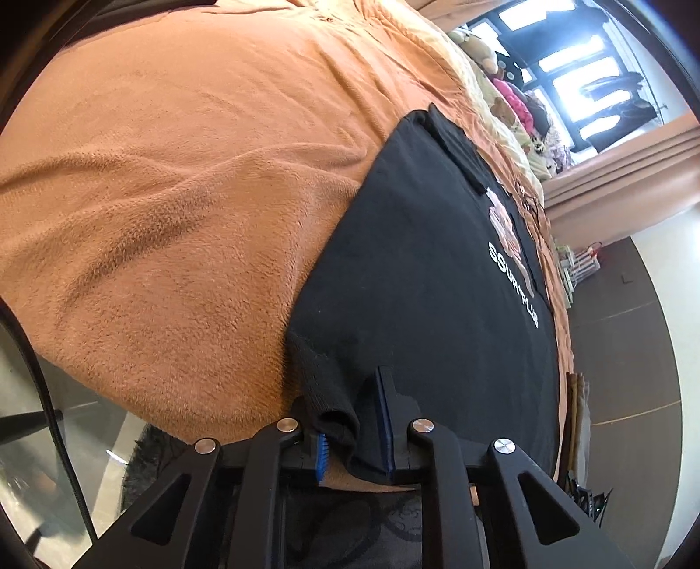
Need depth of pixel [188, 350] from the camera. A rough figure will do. ~83 millimeters
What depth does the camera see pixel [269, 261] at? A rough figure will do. ~113 millimeters
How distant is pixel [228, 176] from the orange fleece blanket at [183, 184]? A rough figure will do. ~23 millimeters
